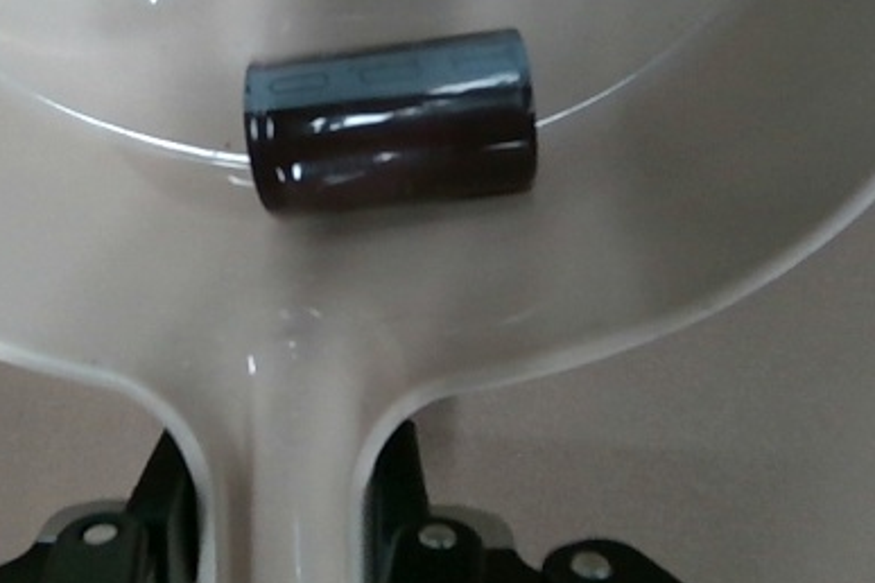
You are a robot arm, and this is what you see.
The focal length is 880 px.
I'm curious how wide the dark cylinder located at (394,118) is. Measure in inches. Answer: About 1.2 in across.
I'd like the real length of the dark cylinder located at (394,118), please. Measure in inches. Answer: I'd put the dark cylinder located at (394,118) at 2.2 in.
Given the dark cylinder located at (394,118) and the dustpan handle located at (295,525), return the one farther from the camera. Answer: The more distant is the dark cylinder.
